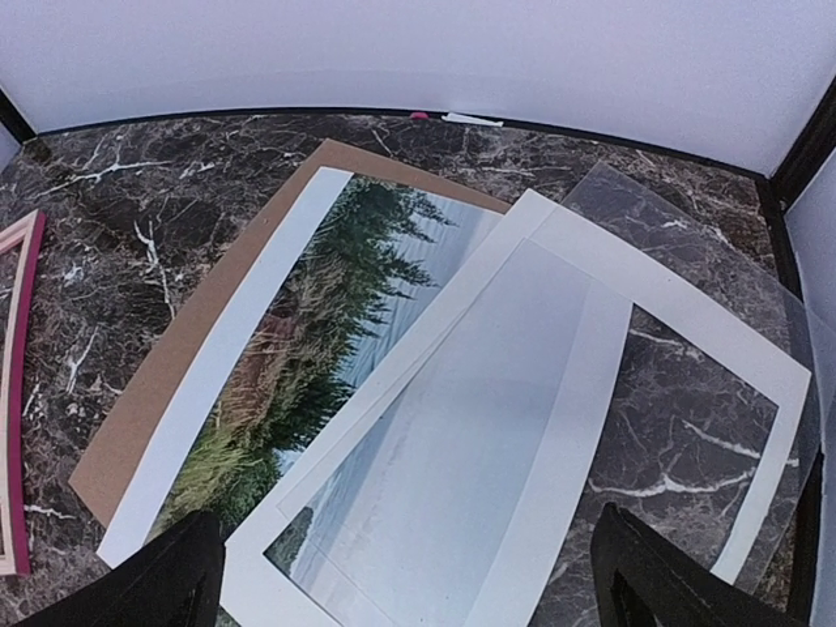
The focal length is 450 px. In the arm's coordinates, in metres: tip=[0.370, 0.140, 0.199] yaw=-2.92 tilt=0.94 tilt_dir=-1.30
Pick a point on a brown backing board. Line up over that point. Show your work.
Brown backing board: at (106, 469)
Going straight down, the gripper lands at: (431, 536)
Error right in the image: about -0.262 m
Error up in the image: about 0.030 m
Image right, in the arm's axes = (cos(yaw), sin(yaw)) = (cos(-2.92), sin(-2.92)) = (-0.976, -0.220)
Image up, in the arm's axes = (-sin(yaw), cos(yaw)) = (0.220, -0.976)
Move = error right * image right + error up * image up = -0.262 * (-0.976, -0.220) + 0.030 * (0.220, -0.976) = (0.262, 0.028) m
Target = tip + move = (0.370, 0.140) + (0.262, 0.028) = (0.632, 0.168) m
Distance to move = sqrt(0.262^2 + 0.028^2) = 0.263 m
Lined up already (within 0.02 m)? 0.263 >= 0.02, so no
